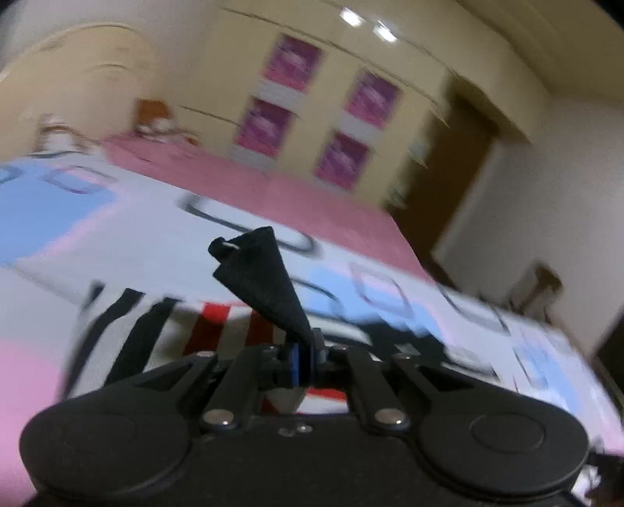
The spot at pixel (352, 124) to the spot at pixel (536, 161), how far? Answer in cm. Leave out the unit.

208.5

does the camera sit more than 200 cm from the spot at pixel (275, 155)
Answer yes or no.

Yes

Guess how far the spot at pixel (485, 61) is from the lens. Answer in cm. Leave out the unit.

188.9

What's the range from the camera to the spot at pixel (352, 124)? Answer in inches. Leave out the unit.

91.5

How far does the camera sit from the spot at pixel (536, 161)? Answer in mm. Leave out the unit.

2252

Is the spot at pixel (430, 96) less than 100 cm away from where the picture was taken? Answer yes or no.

No

